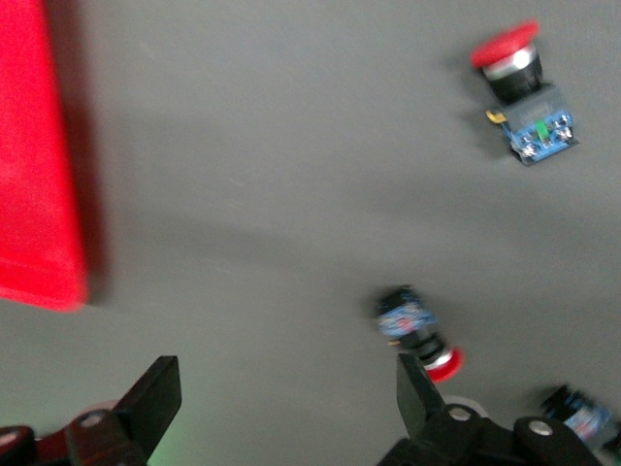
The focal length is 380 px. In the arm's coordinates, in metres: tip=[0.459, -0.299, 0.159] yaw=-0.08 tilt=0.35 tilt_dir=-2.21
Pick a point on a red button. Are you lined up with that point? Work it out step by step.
Red button: at (514, 39)
Spot straight below the gripper: (338, 238)
Error right in the image ≈ 0.104 m
Error up in the image ≈ 0.142 m
Image right, in the arm's axes = (cos(yaw), sin(yaw)) = (cos(-0.08), sin(-0.08)) = (0.997, -0.080)
Image up, in the arm's axes = (-sin(yaw), cos(yaw)) = (0.080, 0.997)
Move = error right × image right + error up × image up = 0.104 × (0.997, -0.080) + 0.142 × (0.080, 0.997) = (0.115, 0.133) m
Target = tip + move = (0.459, -0.299) + (0.115, 0.133) = (0.574, -0.166) m
Length of the move = √(0.115² + 0.133²) = 0.176 m
Lined up (within 0.02 m)? 0.176 ≥ 0.02, so no
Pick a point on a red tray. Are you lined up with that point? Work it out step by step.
Red tray: at (42, 257)
Spot straight below the gripper: (338, 238)
Error right in the image ≈ -0.304 m
Error up in the image ≈ -0.039 m
Image right, in the arm's axes = (cos(yaw), sin(yaw)) = (cos(-0.08), sin(-0.08)) = (0.997, -0.080)
Image up, in the arm's axes = (-sin(yaw), cos(yaw)) = (0.080, 0.997)
Move = error right × image right + error up × image up = -0.304 × (0.997, -0.080) + (-0.039) × (0.080, 0.997) = (-0.306, -0.015) m
Target = tip + move = (0.459, -0.299) + (-0.306, -0.015) = (0.153, -0.314) m
Length of the move = √((-0.306)² + (-0.015)²) = 0.306 m
Lined up (within 0.02 m)? 0.306 ≥ 0.02, so no
